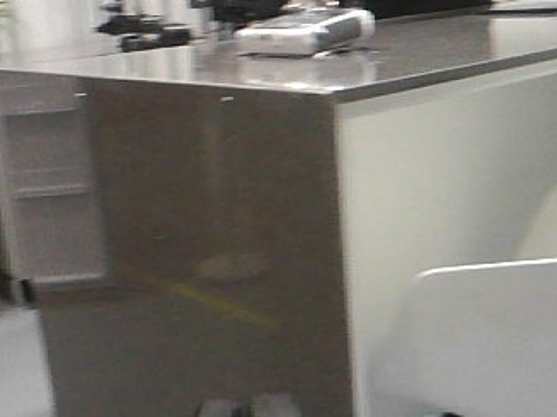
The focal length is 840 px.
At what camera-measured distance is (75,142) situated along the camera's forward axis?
4.031 ft

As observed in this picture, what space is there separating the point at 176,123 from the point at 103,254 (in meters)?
0.319

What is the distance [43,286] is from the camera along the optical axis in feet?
4.731

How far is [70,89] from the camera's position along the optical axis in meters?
1.195

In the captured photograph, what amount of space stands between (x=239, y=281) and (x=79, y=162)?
352 millimetres

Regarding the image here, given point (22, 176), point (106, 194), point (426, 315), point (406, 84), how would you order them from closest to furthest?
1. point (406, 84)
2. point (426, 315)
3. point (106, 194)
4. point (22, 176)

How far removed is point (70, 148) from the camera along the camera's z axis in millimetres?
1245

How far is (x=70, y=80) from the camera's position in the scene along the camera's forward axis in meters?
1.189

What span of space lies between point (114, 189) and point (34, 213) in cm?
27.1

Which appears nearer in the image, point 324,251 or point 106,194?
point 324,251

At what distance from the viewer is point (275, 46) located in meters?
1.251

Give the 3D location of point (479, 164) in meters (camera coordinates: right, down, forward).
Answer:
(0.282, -0.062, 1.208)

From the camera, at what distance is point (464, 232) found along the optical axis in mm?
1215

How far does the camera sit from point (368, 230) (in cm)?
101.6

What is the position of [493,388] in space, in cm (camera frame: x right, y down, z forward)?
(26.5, 22.5, 105.3)

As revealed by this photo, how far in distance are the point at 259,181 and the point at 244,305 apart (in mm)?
176

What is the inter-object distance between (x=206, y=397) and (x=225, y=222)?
28.2cm

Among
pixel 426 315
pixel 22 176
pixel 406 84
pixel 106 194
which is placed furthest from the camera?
pixel 22 176

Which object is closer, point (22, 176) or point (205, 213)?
point (205, 213)

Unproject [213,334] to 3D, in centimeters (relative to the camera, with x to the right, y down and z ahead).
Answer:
(-8.6, 16.7, 110.7)

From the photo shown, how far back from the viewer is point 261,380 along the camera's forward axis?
1.061 metres

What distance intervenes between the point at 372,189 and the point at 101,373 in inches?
24.55

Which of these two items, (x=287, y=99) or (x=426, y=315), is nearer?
(x=287, y=99)
